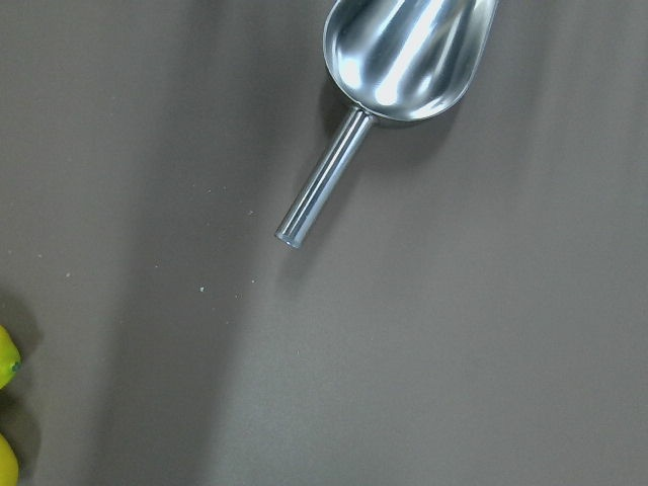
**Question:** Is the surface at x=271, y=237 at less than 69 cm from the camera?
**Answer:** Yes.

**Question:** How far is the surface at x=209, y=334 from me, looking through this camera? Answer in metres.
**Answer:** 0.340

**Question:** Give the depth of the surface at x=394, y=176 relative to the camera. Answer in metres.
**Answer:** 0.333

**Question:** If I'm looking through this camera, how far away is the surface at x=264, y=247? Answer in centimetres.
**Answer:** 33.6

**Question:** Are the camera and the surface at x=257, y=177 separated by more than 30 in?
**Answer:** No.

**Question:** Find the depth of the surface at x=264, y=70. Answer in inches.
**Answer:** 13.0

